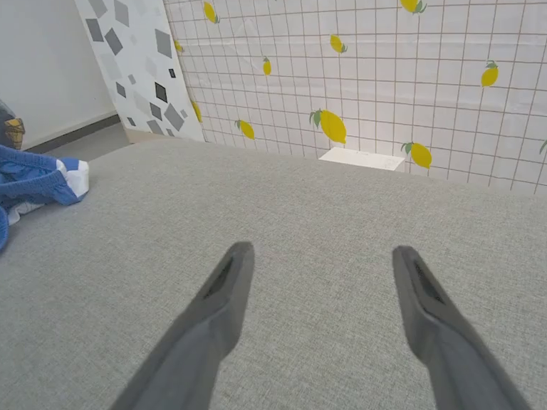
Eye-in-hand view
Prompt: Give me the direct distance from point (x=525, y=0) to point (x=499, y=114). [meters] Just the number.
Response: 0.21

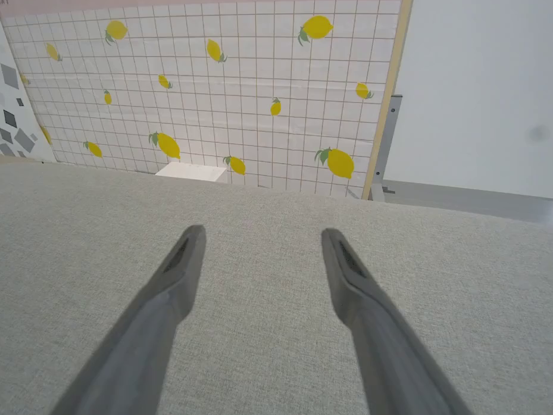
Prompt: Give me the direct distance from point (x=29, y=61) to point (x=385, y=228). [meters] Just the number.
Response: 1.28

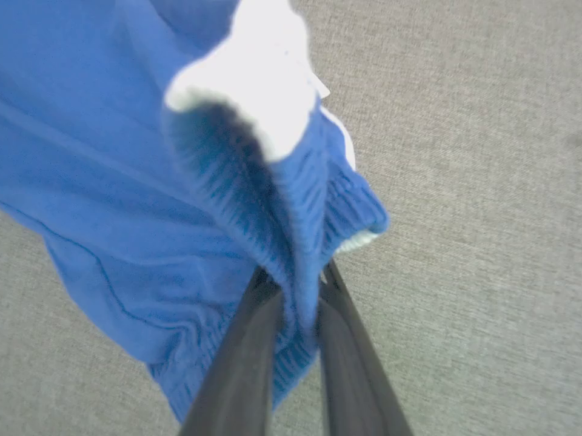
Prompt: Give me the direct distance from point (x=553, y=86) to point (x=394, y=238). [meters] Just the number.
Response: 0.11

